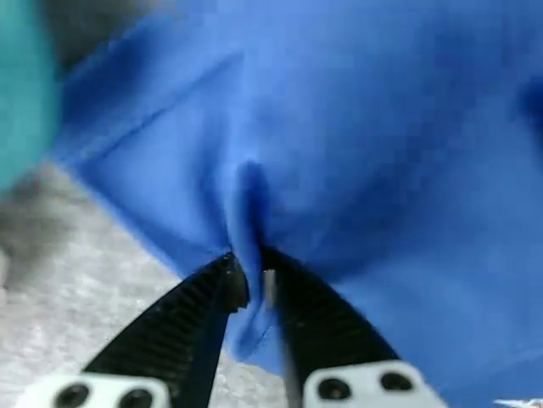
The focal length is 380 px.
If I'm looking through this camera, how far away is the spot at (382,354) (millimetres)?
84 mm.

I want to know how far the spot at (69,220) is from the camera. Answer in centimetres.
10.8 cm.

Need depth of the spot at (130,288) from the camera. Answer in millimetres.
123 mm.

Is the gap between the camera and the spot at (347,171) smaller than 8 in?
Yes.

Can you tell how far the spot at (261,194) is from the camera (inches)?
4.0 in.

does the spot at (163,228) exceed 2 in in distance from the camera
Yes.

